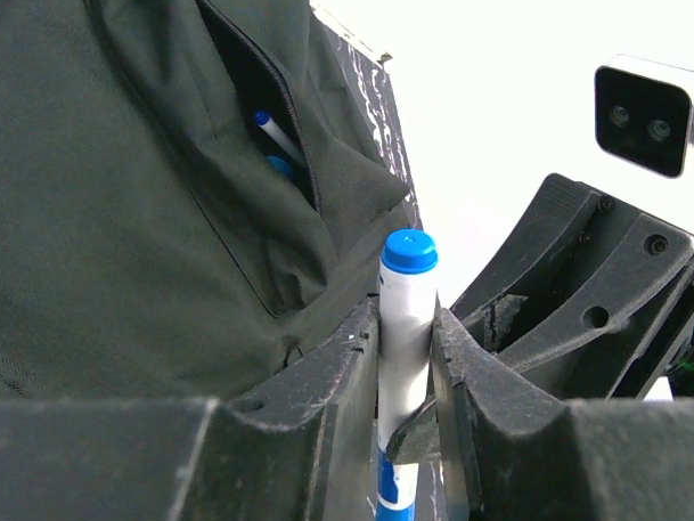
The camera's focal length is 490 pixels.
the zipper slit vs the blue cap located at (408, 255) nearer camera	blue cap
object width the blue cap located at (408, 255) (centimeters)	1.4
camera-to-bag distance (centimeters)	27.0
